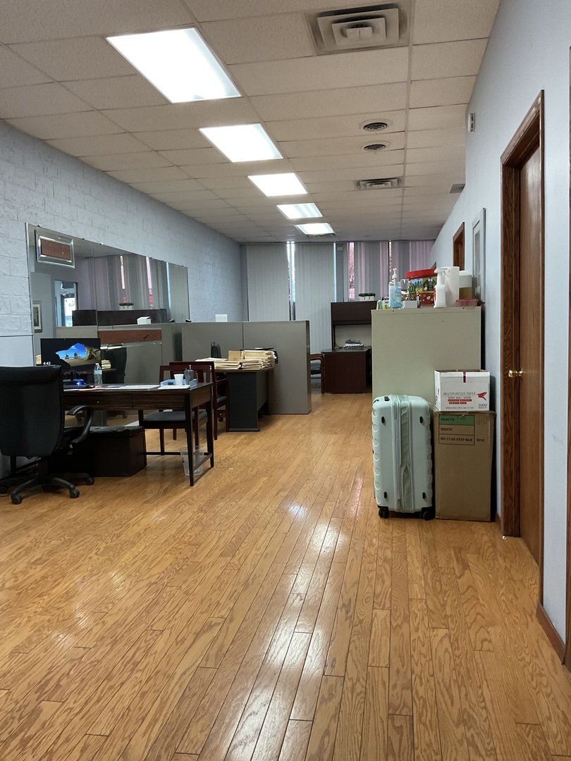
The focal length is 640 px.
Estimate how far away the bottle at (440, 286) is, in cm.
438.5
